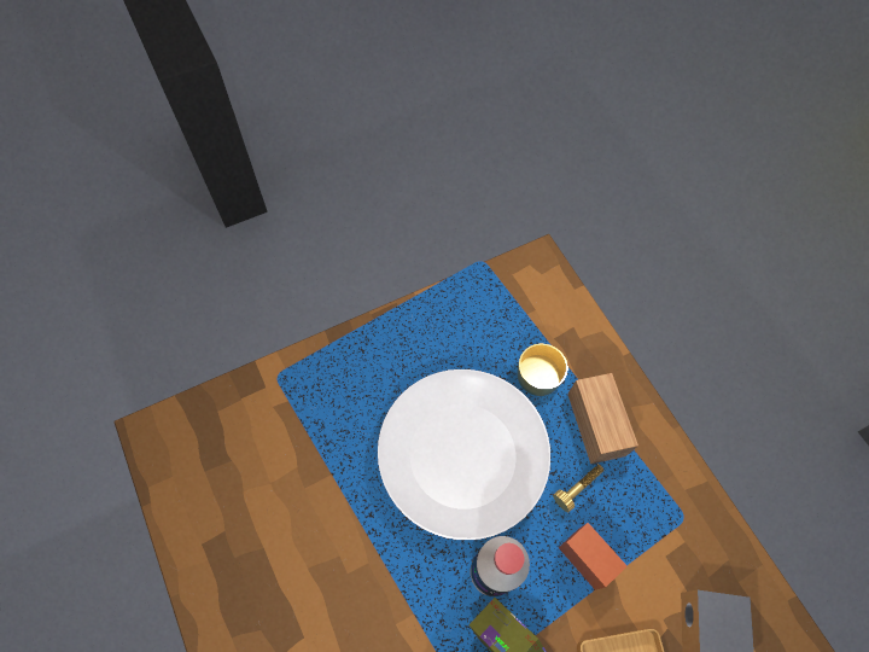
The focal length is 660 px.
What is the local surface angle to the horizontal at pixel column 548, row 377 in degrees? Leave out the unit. 0
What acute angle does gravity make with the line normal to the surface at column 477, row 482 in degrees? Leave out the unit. 0
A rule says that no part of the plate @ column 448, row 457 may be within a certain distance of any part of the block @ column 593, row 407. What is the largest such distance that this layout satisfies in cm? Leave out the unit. 5.2
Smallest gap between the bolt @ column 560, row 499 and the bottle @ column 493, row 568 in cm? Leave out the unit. 9.2
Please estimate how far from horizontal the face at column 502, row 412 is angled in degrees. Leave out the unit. 28
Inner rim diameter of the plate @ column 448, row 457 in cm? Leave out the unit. 22.1
